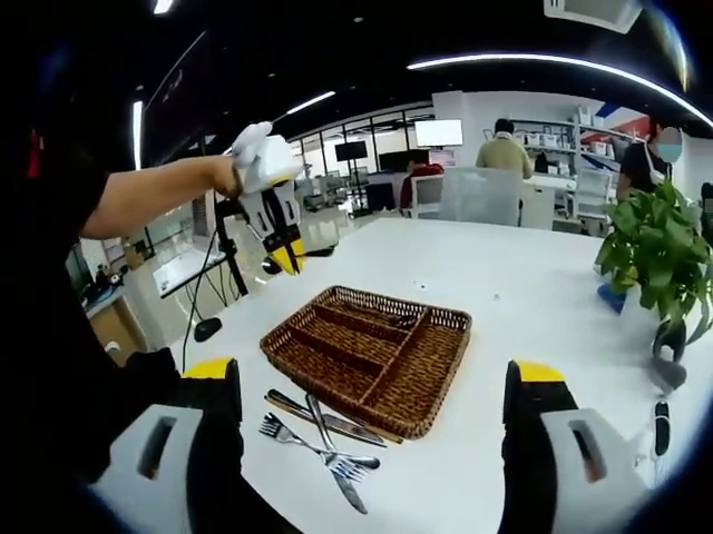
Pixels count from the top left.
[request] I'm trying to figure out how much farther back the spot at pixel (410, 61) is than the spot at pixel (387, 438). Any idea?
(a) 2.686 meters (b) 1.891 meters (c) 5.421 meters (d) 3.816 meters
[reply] (a) 2.686 meters
